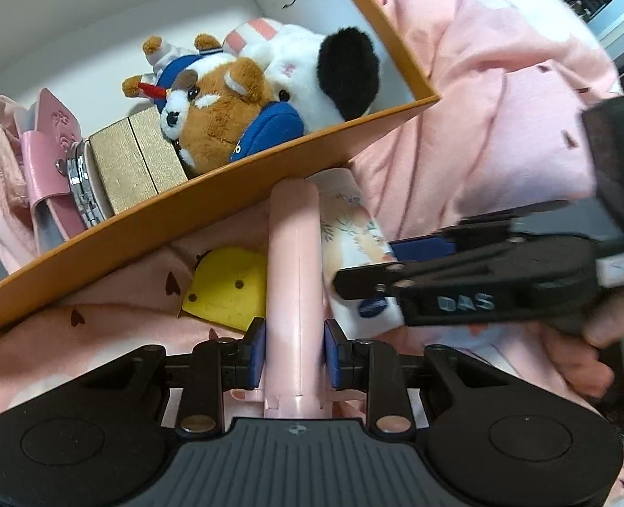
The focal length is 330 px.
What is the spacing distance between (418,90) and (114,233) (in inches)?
6.33

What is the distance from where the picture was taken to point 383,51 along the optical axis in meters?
0.16

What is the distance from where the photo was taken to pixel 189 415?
0.205ft

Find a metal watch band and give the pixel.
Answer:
(80,181)

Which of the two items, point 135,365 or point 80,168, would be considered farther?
point 80,168

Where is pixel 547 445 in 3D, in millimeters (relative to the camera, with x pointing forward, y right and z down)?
(46, 47, 38)

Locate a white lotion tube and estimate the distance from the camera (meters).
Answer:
[348,226], 0.220 meters

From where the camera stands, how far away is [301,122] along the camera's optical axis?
6.34 inches

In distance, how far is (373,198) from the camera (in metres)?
0.24

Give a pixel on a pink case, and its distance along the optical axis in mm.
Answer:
[50,154], 127 mm

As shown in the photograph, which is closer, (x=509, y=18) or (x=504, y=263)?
(x=504, y=263)

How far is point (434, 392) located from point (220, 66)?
16.7 centimetres

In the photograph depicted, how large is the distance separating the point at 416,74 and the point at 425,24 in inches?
6.90

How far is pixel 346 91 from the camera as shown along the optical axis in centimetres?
15.3

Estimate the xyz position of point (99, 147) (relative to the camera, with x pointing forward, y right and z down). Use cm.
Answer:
(14.8, -11.5, -5.8)

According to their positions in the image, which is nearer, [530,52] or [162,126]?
[162,126]

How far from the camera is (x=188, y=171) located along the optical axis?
0.532 ft

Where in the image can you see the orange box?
(205, 199)

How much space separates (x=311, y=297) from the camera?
14.9 centimetres

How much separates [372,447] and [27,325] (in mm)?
218

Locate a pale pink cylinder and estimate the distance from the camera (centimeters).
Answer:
(292, 253), 15.7 centimeters

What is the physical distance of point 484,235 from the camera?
0.19 metres
